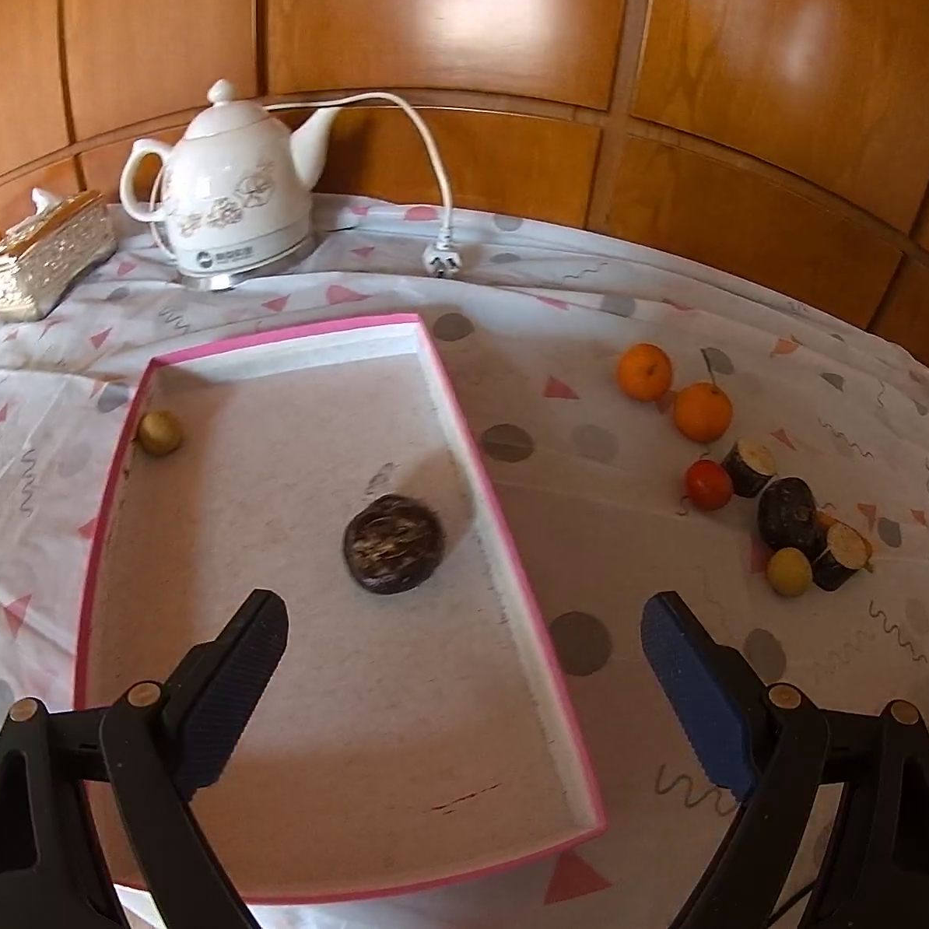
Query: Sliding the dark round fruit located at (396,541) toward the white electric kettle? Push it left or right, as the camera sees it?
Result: Left
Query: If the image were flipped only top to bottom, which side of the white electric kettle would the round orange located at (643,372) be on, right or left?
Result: Right
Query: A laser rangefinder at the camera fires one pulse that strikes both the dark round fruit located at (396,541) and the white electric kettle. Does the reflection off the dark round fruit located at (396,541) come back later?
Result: No
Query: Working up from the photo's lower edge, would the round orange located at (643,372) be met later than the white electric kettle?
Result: No
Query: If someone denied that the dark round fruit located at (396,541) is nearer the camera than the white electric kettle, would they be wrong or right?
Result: Wrong
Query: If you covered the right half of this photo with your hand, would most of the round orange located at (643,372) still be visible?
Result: No
